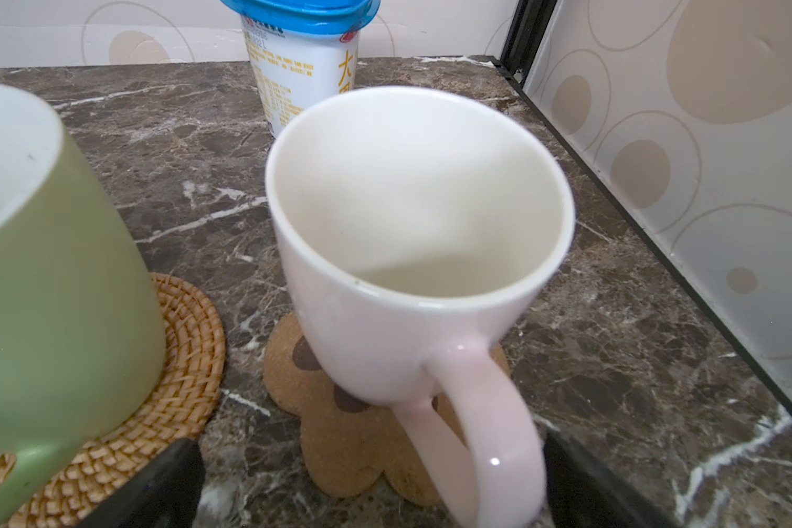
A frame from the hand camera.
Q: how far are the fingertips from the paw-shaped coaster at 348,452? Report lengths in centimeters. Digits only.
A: 6.1
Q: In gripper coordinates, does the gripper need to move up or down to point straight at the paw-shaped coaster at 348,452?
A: down
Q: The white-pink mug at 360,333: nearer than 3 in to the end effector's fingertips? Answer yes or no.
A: Yes.
